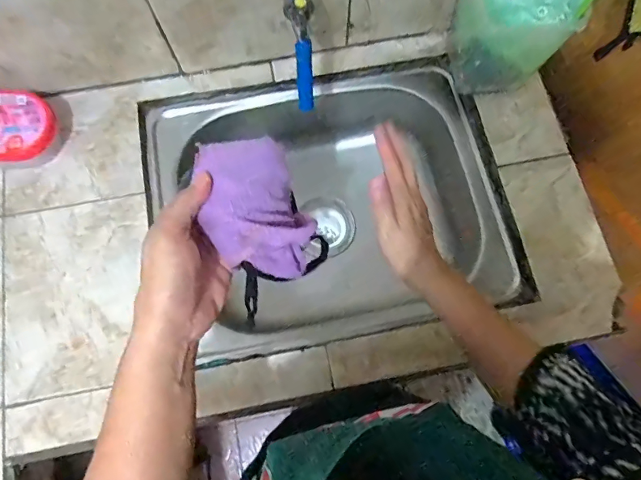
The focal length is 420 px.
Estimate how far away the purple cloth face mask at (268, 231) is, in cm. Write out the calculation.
Edge pixels: (268, 137), (252, 323)
Real size ≈ 15.8 cm
Size in the image = √((268 - 252)² + (323 - 137)²) = 187 px
Distance = focal length × real size / size in the image = 420 × 15.8 / 187 = 35.5 cm
